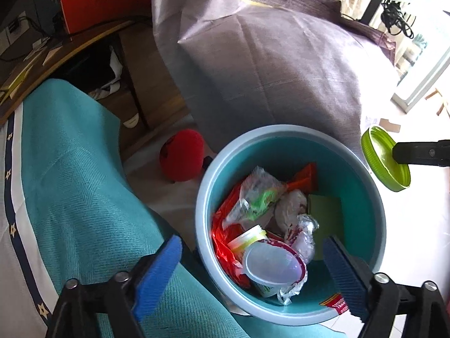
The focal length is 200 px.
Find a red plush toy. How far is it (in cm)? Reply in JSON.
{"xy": [182, 156], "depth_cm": 54.4}
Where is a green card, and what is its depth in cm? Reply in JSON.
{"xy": [327, 214], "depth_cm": 27.2}
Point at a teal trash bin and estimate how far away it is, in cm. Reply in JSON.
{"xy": [359, 182], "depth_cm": 24.5}
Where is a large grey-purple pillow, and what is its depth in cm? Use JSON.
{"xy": [266, 63], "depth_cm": 24.5}
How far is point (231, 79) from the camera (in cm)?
26.6
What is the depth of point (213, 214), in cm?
25.1
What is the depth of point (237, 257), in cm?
21.6
